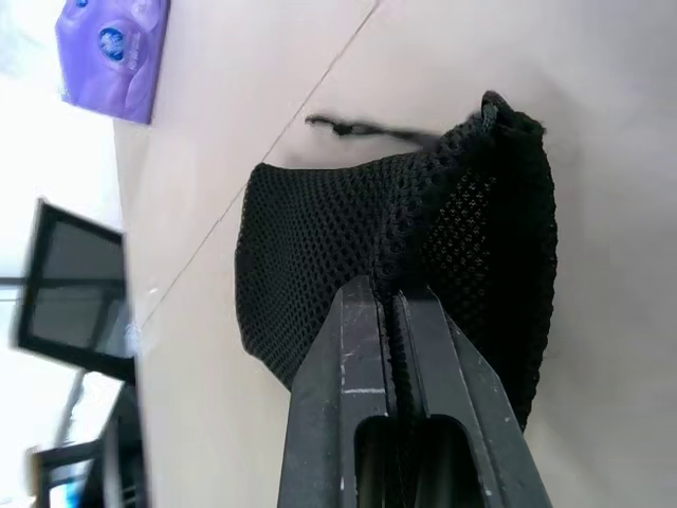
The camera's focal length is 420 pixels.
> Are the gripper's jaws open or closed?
Closed on the fabric
> Depth of the spot at pixel (159, 66) minus depth of the spot at pixel (554, 214)?
Approximately 307 mm.
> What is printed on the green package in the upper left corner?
The package there is purple rather than green, and it has a round blue emblem on it.
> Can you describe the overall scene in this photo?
A dark gripper holds a piece of black mesh fabric above a pale, smooth surface with a thin line running across it. A purple item sits near the top left corner. Off to the left, a blurry dark-framed chair stands in a bright area.
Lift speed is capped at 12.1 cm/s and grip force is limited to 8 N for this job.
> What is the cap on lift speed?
12.1 cm/s
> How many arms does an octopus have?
An octopus has eight arms.
